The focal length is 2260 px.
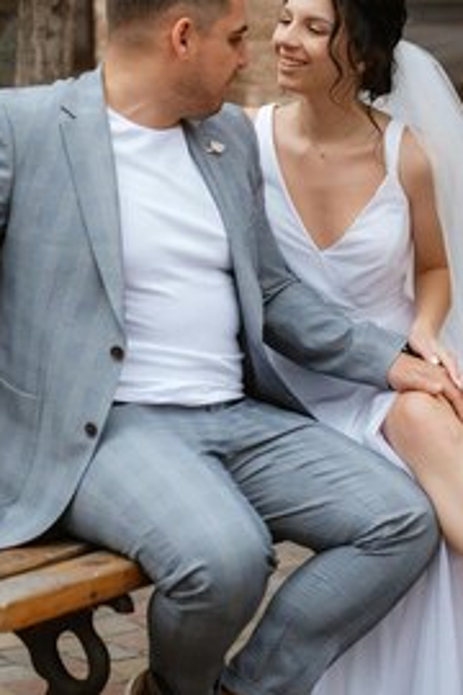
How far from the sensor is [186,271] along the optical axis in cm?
421

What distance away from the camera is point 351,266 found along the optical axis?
4.67m

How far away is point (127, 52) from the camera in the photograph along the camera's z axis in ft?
13.8

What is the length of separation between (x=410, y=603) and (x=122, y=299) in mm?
825

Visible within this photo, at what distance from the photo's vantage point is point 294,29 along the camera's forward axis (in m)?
4.55

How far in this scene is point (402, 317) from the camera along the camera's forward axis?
4738 millimetres

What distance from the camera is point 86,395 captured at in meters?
4.08

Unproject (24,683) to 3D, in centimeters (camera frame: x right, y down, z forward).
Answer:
(-45, 73, 499)

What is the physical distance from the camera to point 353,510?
418 cm

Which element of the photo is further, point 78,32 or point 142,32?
point 78,32

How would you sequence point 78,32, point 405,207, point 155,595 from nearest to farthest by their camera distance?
point 155,595, point 405,207, point 78,32

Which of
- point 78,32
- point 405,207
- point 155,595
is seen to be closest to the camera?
point 155,595

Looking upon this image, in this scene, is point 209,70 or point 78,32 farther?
point 78,32

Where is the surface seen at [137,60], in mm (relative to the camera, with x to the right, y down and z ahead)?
(-176, -536, 4204)

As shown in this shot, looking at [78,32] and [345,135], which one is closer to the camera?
[345,135]

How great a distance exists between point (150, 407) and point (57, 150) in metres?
0.51

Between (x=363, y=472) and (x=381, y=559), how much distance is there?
18 centimetres

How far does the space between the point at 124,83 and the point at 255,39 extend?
15.6 feet

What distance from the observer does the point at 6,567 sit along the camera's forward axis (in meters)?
3.92

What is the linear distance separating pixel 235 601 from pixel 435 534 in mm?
509

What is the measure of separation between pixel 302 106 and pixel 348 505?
0.98 meters

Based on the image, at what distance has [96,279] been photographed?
161 inches

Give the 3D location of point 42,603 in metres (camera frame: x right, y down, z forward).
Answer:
(-0.31, 0.42, 3.72)
